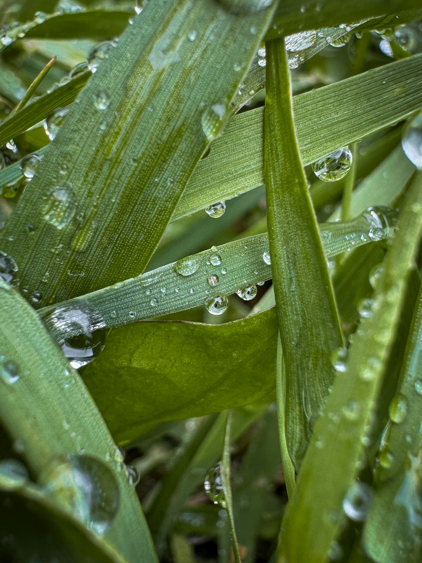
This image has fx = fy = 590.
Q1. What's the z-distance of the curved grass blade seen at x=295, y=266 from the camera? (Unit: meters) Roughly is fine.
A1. 0.04 m

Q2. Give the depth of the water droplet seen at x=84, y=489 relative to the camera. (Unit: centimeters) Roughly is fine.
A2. 4 cm

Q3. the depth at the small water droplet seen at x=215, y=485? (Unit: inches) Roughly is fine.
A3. 2 in

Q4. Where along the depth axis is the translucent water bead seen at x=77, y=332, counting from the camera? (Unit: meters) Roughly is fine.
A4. 0.04 m

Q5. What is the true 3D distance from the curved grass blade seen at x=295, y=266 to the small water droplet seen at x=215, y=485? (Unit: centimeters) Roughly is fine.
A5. 2 cm

